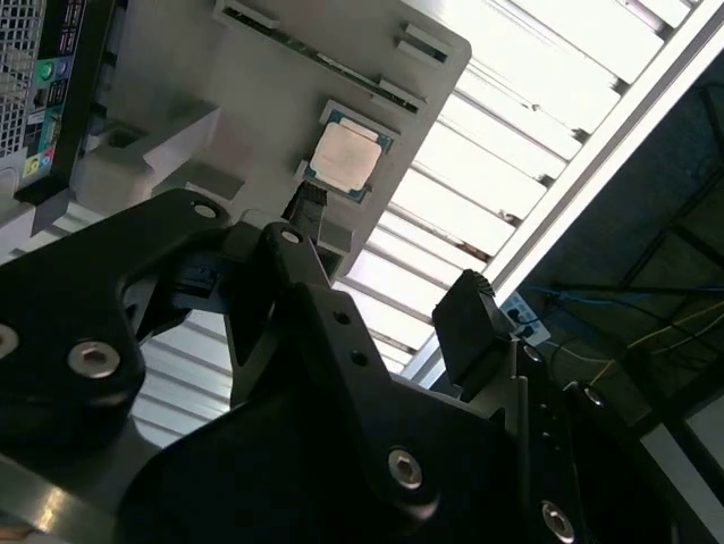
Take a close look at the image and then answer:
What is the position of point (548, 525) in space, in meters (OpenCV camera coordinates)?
(0.028, 0.038, 0.067)

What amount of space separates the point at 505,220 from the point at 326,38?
196mm

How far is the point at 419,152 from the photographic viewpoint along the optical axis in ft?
1.115

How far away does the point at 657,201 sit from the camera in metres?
1.204

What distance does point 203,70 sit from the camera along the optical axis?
309mm

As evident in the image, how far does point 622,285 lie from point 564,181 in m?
1.123

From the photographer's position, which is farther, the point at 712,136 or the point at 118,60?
the point at 712,136

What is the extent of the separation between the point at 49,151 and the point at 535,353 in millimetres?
354

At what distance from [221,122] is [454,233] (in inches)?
7.93

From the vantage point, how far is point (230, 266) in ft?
0.339

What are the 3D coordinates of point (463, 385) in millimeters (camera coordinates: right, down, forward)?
(29, 32, 128)

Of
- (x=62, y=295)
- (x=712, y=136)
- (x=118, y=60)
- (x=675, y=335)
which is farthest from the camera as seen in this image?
(x=675, y=335)

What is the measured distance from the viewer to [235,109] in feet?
1.055

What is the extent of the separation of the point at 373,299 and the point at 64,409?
1.178 feet

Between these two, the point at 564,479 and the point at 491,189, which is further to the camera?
the point at 491,189

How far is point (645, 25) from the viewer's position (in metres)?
0.296

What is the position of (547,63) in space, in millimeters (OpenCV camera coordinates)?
(129, -145, 309)

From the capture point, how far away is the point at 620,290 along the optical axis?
1.275 m

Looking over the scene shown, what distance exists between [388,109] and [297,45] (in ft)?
0.242

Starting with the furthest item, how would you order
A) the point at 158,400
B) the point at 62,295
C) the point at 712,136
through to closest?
the point at 712,136, the point at 158,400, the point at 62,295

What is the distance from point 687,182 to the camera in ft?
3.859

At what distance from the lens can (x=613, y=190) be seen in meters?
1.189

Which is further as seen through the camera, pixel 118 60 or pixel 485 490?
pixel 118 60
